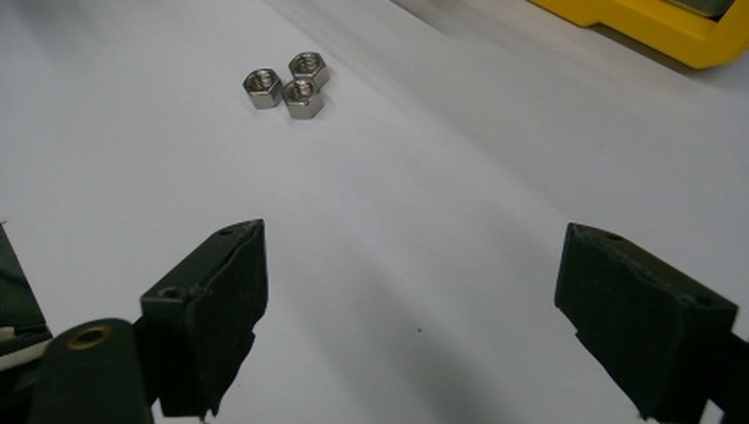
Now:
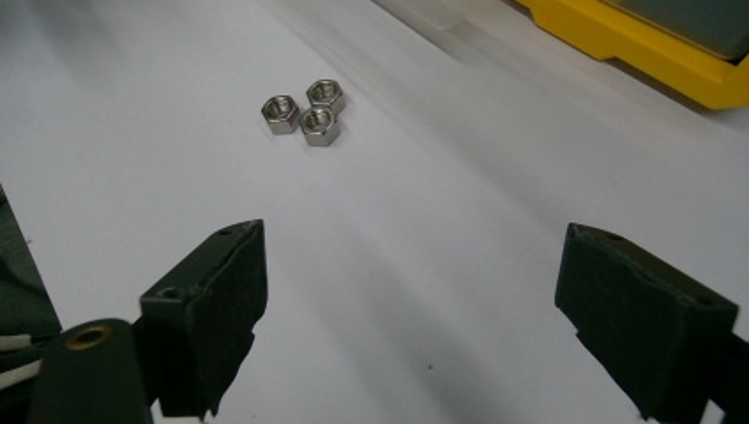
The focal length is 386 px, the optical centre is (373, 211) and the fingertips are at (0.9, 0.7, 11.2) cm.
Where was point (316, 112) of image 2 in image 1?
[298, 83]
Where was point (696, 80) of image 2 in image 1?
[680, 39]
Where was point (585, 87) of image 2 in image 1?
[570, 53]
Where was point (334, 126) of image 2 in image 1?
[317, 97]
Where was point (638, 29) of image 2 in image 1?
out of view
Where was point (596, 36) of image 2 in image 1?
[579, 2]
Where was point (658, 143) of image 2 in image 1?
[644, 105]
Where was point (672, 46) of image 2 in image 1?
[654, 7]
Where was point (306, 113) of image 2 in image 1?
[288, 85]
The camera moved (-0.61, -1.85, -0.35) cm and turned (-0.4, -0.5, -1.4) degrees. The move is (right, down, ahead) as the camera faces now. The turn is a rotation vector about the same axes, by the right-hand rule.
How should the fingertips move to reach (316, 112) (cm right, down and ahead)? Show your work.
Match in image 1: (298, 83)
Lens distortion: small
Corrected for the turn = (298, 83) rotated by (0.4, 0.5, 1.4) degrees = (304, 78)
Disparity in y = 78 - 112 = -34 px
Pixels from centre = 78 - 211 = -133 px
Depth = (focal length * move down - pixels from centre * move ahead) / disparity = (386 * (-1.85) - (-133) * (-0.35)) / (-34) = (-714.1 - 46.55) / (-34) = -760.65 / (-34) = 22.4 cm
Right of the camera = (x - centre x) * depth / focal length = (316 - 373) * 22.4 / 386 = -3.3 cm
Down from the camera = (y - centre y) * depth / focal length = (112 - 211) * 22.4 / 386 = -5.7 cm
From the fingertips = (right, down, depth) - fingertips = (-3.3, -5.7, 22.4) - (0.9, 0.7, 11.2) = (-4.2, -6.4, 11.2) cm
Is that point where the fingertips would close? no
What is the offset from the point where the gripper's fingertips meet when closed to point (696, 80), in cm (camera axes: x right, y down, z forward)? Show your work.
Match in image 1: (680, 39)
Lens distortion: small
Corrected for the turn = (680, 39) rotated by (0.4, 0.5, 1.4) degrees = (691, 42)
Disparity in y = 42 - 80 = -38 px
Pixels from centre = 42 - 211 = -169 px
Depth = (focal length * move down - pixels from centre * move ahead) / disparity = (386 * (-1.85) - (-169) * (-0.35)) / (-38) = (-714.1 - 59.15) / (-38) = -773.25 / (-38) = 20.3 cm
Right of the camera ~ 17.2 cm
Down from the camera ~ -7.0 cm
From the fingertips = (right, down, depth) - fingertips = (17.2, -7.0, 20.3) - (0.9, 0.7, 11.2) = (16.3, -7.7, 9.1) cm
Is that point where the fingertips would close? no
